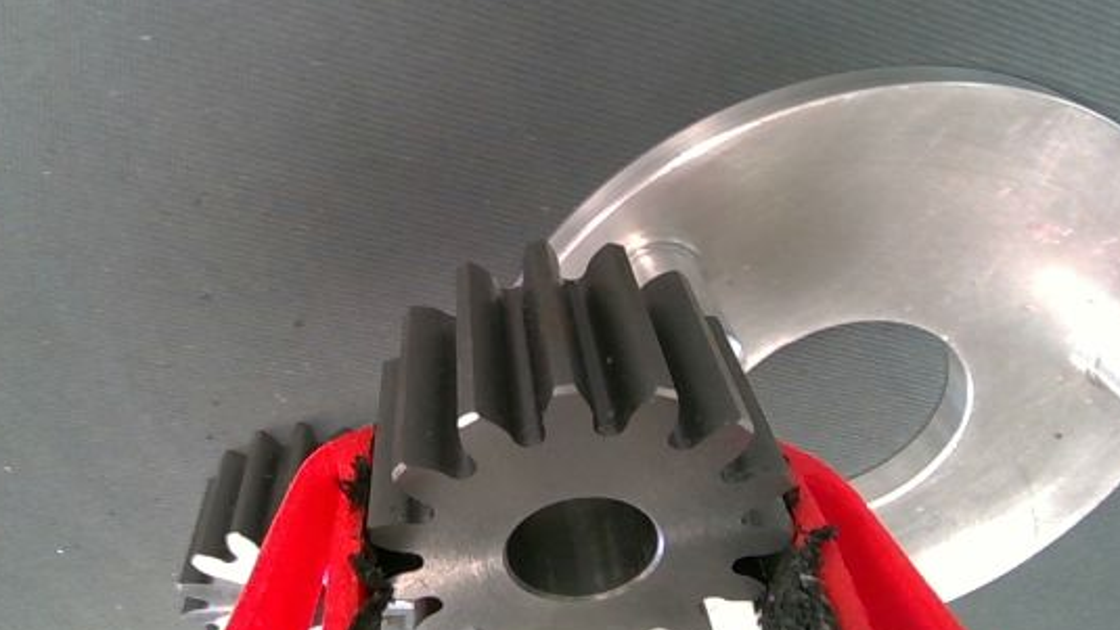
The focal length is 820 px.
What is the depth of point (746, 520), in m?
0.077
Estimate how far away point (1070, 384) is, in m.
0.147
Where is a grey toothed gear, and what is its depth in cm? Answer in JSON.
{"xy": [583, 471], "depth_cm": 7.2}
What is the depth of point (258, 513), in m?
0.139
